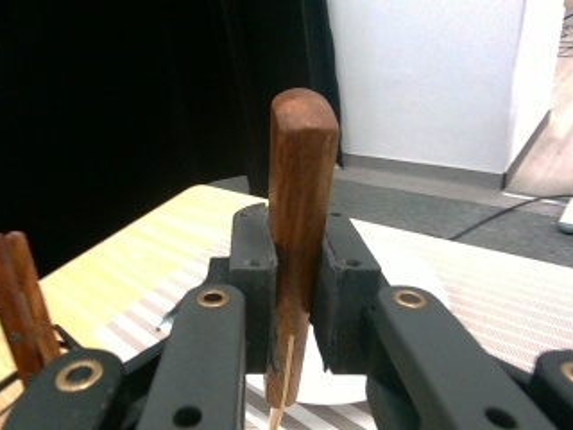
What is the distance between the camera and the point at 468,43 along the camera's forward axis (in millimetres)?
1551

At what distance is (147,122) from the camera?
1387mm

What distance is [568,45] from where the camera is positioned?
10.581 feet

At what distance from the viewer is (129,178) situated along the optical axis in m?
1.365

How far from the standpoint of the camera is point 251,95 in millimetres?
1591

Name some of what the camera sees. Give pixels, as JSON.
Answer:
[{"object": "handle", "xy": [303, 169]}]

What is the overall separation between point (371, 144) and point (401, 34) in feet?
1.741

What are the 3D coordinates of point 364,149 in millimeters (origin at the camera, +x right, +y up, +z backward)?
(398, 339, -2059)

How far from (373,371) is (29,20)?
1.327 meters

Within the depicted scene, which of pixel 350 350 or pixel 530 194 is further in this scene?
pixel 530 194

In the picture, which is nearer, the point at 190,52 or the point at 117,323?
the point at 117,323

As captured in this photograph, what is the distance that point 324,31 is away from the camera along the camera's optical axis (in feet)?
5.847

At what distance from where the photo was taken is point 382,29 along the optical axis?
1704 mm

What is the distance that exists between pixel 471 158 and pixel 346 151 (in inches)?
24.11

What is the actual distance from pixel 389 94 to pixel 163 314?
1.658 meters

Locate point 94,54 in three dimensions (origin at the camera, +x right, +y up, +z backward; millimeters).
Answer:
(-612, 510, -1183)

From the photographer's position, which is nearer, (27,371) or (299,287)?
(299,287)

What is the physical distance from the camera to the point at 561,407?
0.055 m
